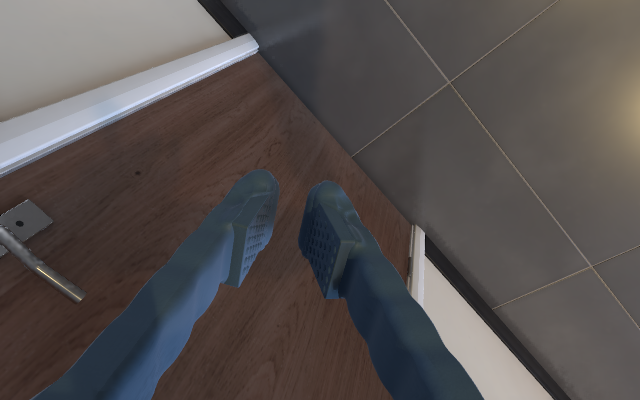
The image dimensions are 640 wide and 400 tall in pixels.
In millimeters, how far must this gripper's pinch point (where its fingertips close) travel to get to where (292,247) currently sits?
733

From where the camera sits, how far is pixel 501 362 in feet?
4.641

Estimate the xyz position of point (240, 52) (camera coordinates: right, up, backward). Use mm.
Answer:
(-227, 421, -1191)

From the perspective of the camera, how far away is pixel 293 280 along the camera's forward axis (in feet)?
2.772

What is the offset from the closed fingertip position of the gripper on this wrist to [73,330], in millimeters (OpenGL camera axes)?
(-280, -151, -321)

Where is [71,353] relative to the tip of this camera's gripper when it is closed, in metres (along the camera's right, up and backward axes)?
(-0.274, -0.173, -0.306)

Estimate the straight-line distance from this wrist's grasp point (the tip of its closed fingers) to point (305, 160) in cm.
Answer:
99.0

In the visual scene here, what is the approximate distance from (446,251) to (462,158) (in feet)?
1.199

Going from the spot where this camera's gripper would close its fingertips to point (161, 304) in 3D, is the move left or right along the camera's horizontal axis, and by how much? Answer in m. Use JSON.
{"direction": "left", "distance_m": 0.024}

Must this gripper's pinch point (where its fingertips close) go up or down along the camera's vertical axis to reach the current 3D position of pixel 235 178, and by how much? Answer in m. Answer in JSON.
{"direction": "up", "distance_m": 0.050}

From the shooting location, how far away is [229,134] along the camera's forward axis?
3.133 ft

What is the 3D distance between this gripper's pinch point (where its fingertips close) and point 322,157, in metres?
1.081

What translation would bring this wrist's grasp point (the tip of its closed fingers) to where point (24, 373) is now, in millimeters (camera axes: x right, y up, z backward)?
(-298, -179, -264)

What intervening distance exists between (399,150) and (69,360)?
110.4cm

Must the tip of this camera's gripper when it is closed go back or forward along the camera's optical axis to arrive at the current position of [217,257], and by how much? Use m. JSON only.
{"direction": "back", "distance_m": 0.054}

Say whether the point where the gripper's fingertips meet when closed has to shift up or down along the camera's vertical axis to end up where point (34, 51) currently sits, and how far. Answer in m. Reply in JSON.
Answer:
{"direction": "up", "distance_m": 0.243}

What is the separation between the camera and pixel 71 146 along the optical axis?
0.630 m

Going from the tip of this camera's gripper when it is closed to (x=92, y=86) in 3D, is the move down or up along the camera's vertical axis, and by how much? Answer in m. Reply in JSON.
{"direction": "up", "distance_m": 0.201}

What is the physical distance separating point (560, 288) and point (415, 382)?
163.0cm

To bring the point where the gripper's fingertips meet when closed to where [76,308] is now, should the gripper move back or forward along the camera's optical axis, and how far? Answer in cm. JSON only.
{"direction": "forward", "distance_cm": 33.6}
